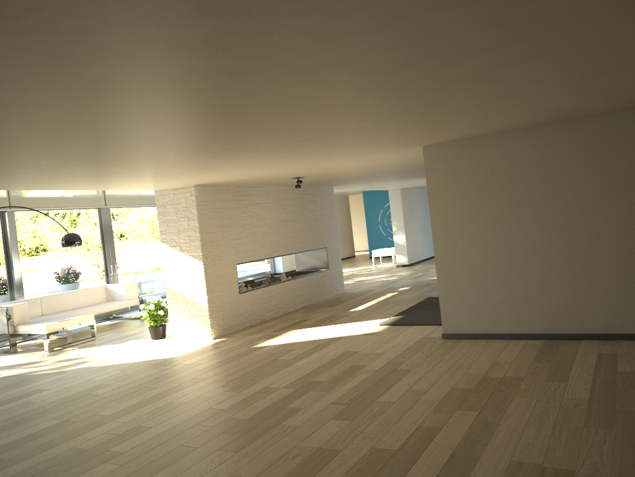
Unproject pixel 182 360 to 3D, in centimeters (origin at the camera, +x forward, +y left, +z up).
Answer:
(591, 146, -139)

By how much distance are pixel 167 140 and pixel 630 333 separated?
4116mm

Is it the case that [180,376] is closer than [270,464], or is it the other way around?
[270,464]

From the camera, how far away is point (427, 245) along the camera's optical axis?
15.1 metres

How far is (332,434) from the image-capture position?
11.0 feet

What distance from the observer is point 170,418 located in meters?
4.02

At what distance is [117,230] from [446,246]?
749 centimetres

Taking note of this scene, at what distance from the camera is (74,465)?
10.9ft

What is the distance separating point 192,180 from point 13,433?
3.17 m

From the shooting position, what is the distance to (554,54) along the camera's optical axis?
2592mm

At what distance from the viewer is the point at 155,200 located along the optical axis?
7197 millimetres

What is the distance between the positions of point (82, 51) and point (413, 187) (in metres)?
12.7

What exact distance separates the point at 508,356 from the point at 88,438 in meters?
3.33

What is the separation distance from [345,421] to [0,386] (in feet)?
13.3

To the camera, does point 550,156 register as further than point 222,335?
No

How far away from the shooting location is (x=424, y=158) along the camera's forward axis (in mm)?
5517

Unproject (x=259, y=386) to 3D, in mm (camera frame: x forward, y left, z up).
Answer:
(4603, 485, -1292)

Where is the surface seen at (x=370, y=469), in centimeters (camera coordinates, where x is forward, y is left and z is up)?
(283, -27, -123)

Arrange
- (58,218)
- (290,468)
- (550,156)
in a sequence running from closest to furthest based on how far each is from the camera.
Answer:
(290,468) < (550,156) < (58,218)

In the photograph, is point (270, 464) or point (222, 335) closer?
point (270, 464)

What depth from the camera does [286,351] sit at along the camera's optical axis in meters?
5.79

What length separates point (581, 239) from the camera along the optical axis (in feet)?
16.0

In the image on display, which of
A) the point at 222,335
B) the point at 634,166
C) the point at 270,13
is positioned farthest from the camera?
the point at 222,335
